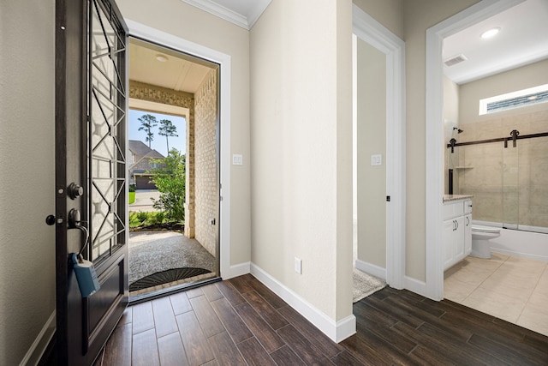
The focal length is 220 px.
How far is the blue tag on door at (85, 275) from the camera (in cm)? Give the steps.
Edges: (75, 253), (89, 296)
Physical size: about 20.6 cm
Size in pixels = sqrt((89 - 75)^2 + (296 - 253)^2) = 45 px
Depth = focal length * physical size / size in pixels = 220 * 20.6 / 45 = 100.7 cm
